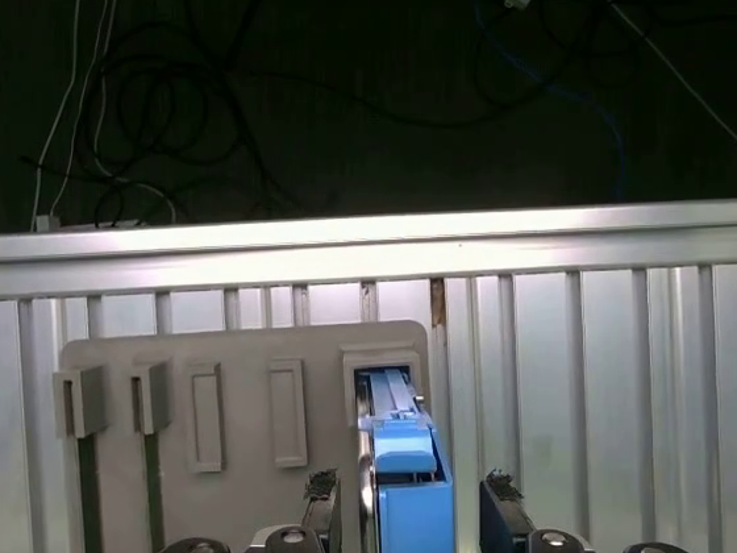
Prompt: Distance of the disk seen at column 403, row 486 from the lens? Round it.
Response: Approximately 6 in.

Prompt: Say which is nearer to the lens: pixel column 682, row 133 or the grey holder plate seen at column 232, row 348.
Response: The grey holder plate seen at column 232, row 348.

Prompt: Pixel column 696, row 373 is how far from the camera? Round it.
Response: Approximately 12 in.

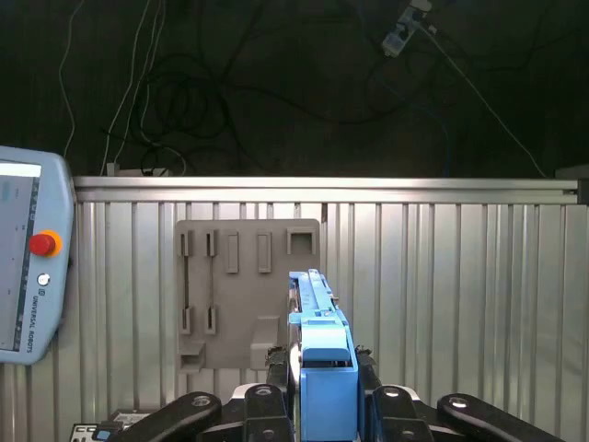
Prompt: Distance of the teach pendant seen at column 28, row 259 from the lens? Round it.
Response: Approximately 19 in.

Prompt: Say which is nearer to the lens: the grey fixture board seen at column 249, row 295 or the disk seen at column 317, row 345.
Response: The disk.

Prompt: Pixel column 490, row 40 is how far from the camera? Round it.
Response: Approximately 53 in.

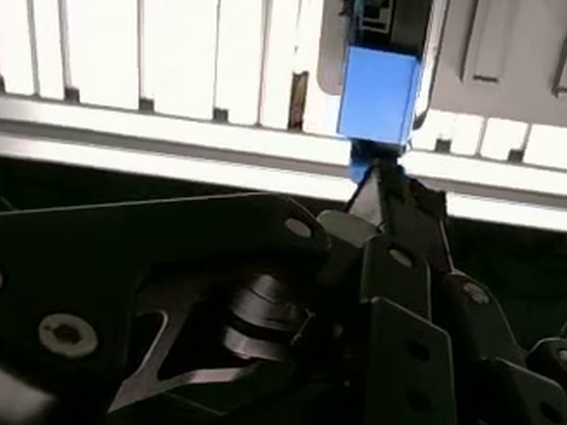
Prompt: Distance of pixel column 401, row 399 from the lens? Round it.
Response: Approximately 3 in.

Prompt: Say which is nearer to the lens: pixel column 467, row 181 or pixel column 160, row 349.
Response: Pixel column 160, row 349.

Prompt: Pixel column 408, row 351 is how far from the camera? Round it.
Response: Approximately 4 in.

